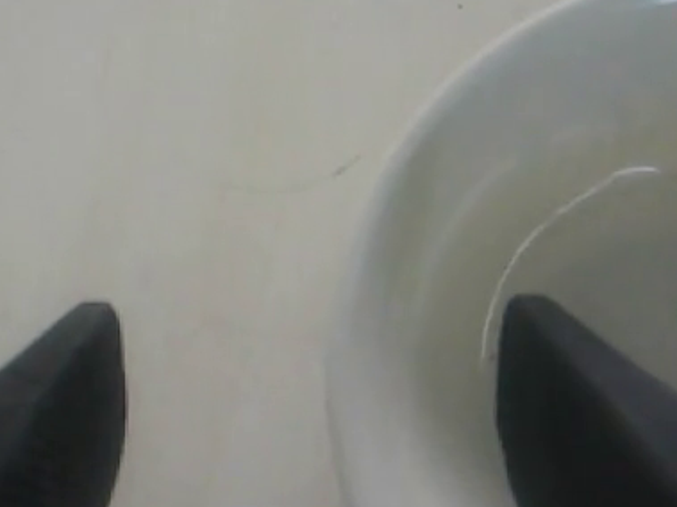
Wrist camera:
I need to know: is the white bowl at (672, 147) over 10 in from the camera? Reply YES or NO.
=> NO
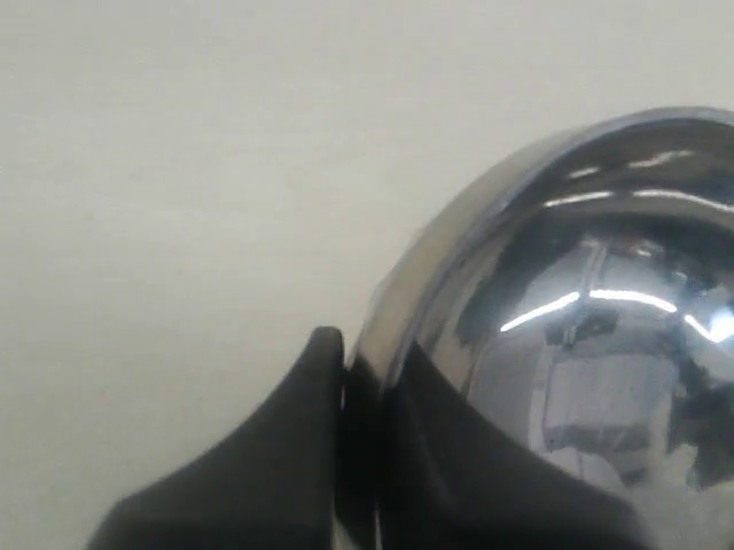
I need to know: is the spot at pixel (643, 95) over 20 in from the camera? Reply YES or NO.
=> NO
